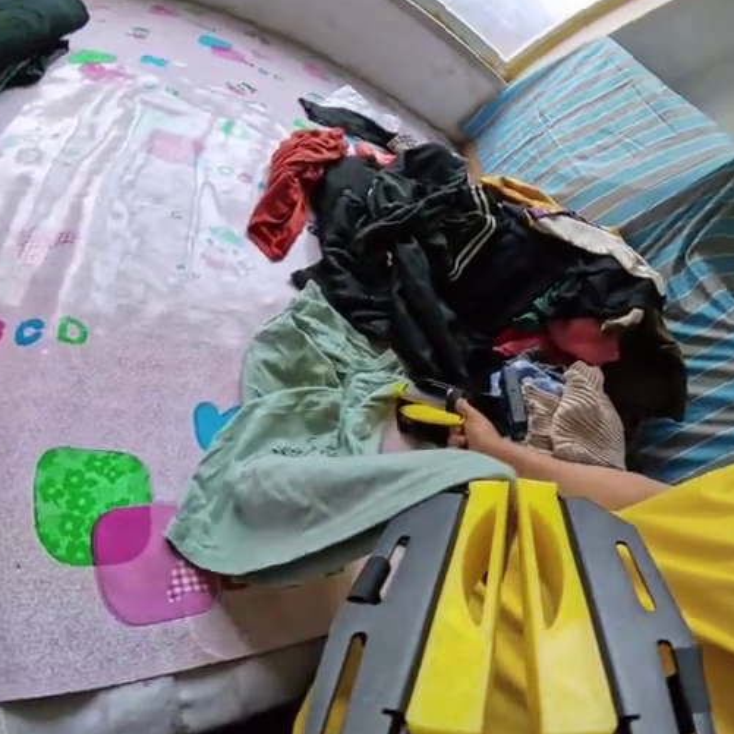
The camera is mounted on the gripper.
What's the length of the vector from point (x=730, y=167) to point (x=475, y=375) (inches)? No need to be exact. Roughly 56 in.
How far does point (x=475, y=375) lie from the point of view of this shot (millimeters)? Its depth is about 1060 mm.
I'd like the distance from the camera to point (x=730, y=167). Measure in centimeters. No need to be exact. 117 cm, roughly.
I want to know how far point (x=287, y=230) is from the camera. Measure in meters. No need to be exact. 1.01 m or so.
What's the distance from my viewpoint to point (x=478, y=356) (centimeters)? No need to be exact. Somewhere near 108 cm.
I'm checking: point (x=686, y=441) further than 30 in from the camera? yes
